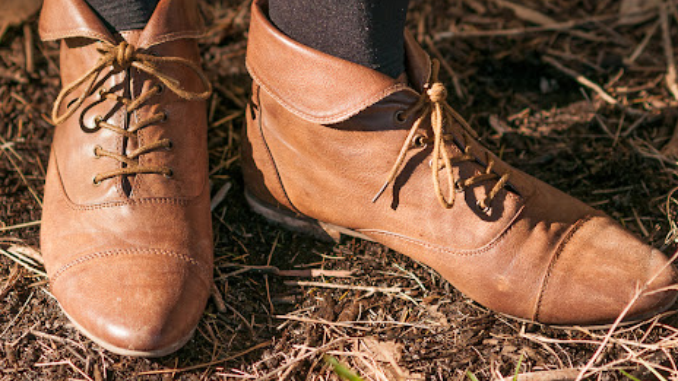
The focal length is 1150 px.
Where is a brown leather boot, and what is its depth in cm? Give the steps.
Pixel: (430, 189)
Opposite edges: (254, 89), (658, 311)
Apparent size = √((658 − 254)² + (311 − 89)²) = 461 px
Real size ≈ 25.2 cm
Depth = focal length × real size / apparent size = 1150 × 25.2 / 461 = 62.9 cm
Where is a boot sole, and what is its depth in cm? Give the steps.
Pixel: (339, 231)
Opposite edges: (249, 205), (667, 310)
Apparent size = √((667 − 249)² + (310 − 205)²) = 431 px
Real size ≈ 25.8 cm
Depth = focal length × real size / apparent size = 1150 × 25.8 / 431 = 68.8 cm
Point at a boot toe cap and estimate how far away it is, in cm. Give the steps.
Pixel: (133, 299)
Opposite edges: (53, 294), (205, 304)
Apparent size = √((205 − 53)² + (304 − 294)²) = 152 px
Real size ≈ 8.1 cm
Depth = focal length × real size / apparent size = 1150 × 8.1 / 152 = 61.3 cm
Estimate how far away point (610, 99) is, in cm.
76.9
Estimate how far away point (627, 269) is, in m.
0.62
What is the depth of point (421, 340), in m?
0.64
